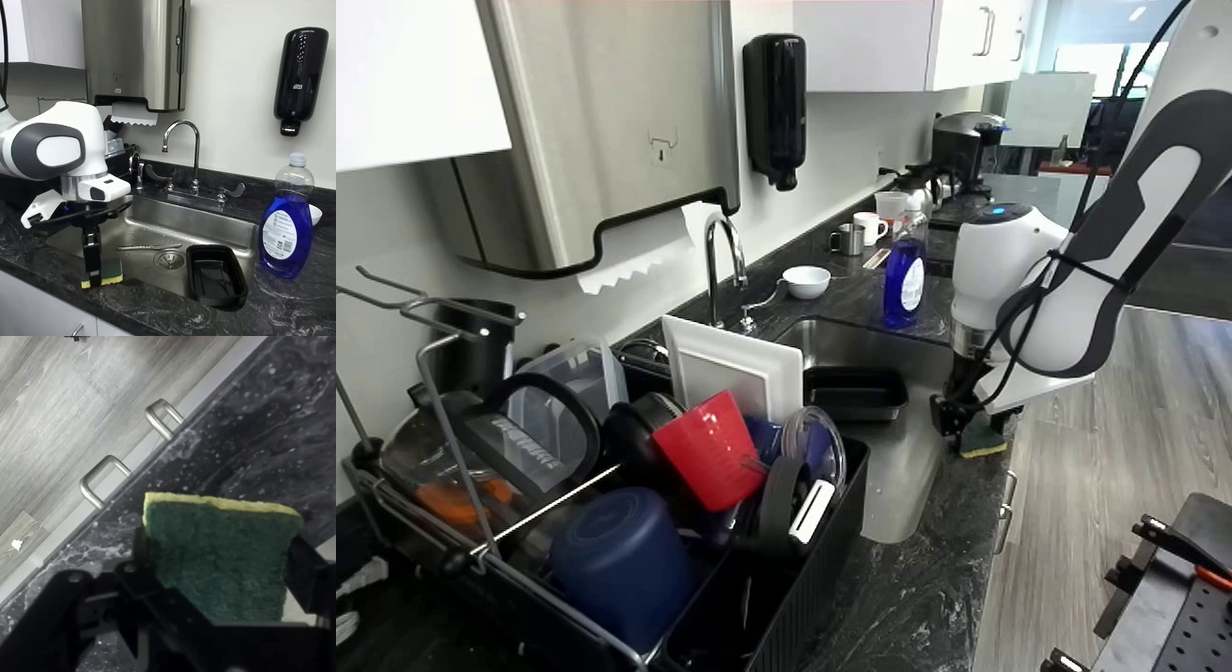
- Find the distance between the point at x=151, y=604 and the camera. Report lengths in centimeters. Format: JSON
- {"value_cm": 9.4}
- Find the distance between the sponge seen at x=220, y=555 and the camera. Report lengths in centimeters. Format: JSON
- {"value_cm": 15.6}
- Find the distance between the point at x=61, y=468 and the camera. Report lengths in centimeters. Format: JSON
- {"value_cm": 115.2}
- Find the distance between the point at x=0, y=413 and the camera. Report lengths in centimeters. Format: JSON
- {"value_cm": 109.9}
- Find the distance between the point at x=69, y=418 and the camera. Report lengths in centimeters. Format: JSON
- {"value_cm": 108.5}
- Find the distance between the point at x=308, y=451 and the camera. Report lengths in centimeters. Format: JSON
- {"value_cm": 15.3}
